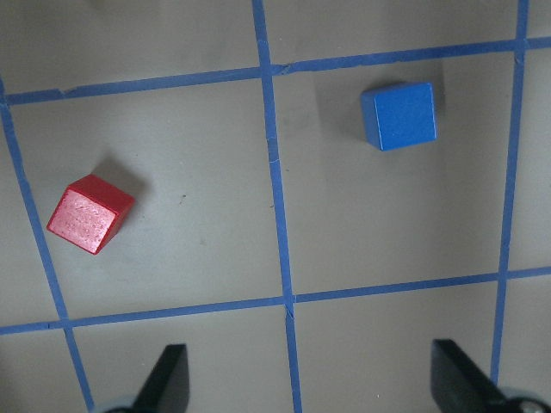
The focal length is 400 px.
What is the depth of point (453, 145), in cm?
39.7
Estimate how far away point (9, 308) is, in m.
0.434
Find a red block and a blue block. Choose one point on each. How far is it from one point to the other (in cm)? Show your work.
Red block: pixel (92, 208), depth: about 35.5 cm
Blue block: pixel (399, 111), depth: about 33.4 cm
Difference across the image: about 27.8 cm
Depth difference = 35.5 - 33.4 = 2.1 cm
Total distance = sqrt(difference across the image^2 + depth difference^2) = sqrt(27.8^2 + 2.1^2) = 27.9 cm
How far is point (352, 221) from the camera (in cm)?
41.8
